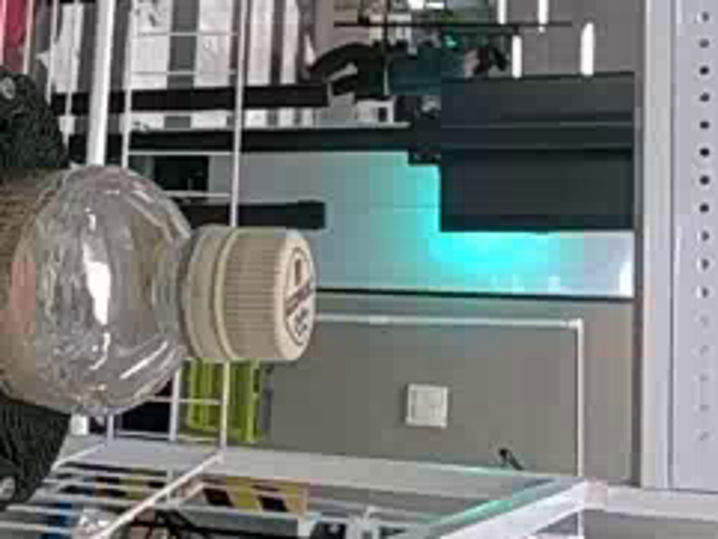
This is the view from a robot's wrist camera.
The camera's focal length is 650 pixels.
Give the depth of the spot at [582, 269] relative to the camera. Answer: 2.03 metres
What distance is the spot at [430, 340] from the camera at? Answer: 2.00 metres
Depth reading at the spot at [353, 284]? Answer: 2.08 metres
what's the real distance the spot at [308, 180] to the spot at [582, 269] Answer: 0.90 metres
Tell me the distance from the viewpoint to the spot at [513, 433]. Answer: 1.95 metres
Give me the direct distance from the spot at [353, 284] to the spot at [624, 358]. Answer: 0.84 metres
Give an estimate of the distance between the spot at [430, 340] and the spot at [513, 433]. Answer: 0.36 metres
